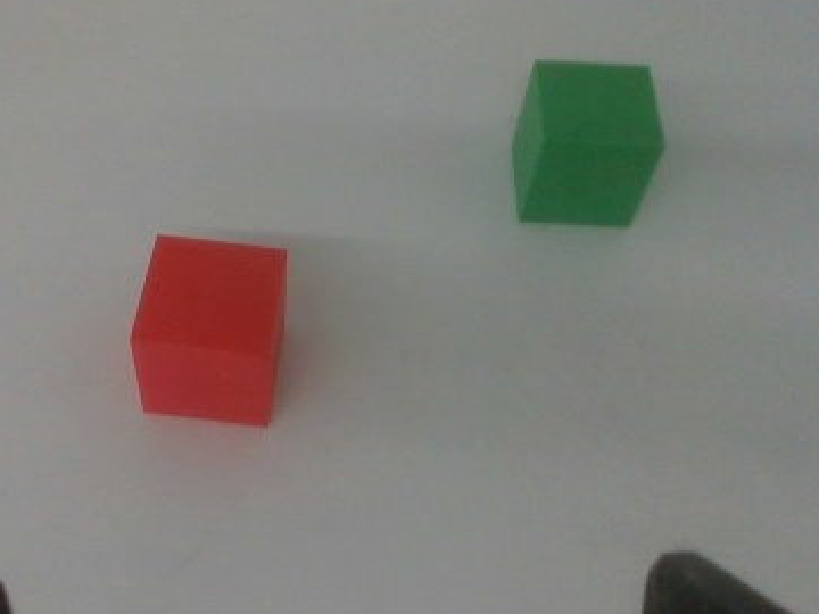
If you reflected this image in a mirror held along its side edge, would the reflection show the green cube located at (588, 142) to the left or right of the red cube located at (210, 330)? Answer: Left
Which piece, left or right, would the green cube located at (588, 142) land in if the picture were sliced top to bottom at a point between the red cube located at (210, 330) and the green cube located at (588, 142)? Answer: Right
